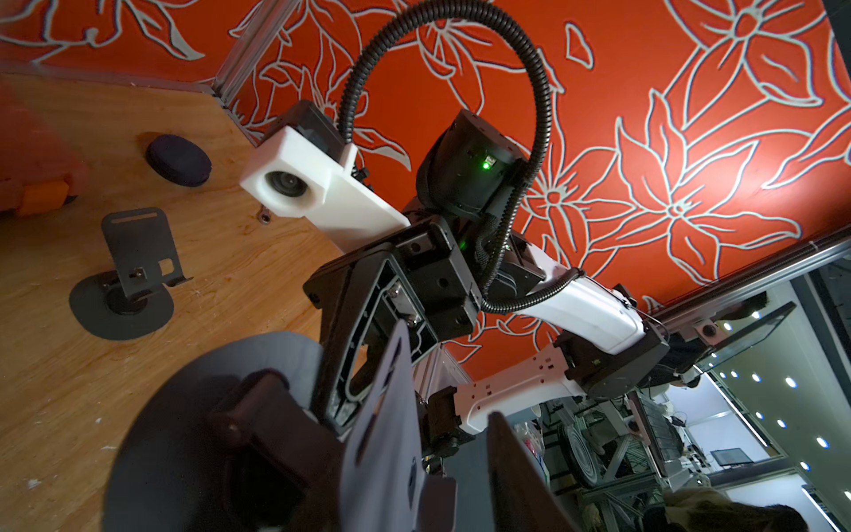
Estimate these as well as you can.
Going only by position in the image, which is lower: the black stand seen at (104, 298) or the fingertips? the fingertips
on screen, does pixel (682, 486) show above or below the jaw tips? below
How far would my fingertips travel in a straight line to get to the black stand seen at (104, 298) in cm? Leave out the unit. 44
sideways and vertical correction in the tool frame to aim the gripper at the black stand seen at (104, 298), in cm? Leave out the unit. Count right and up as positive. (-36, -10)
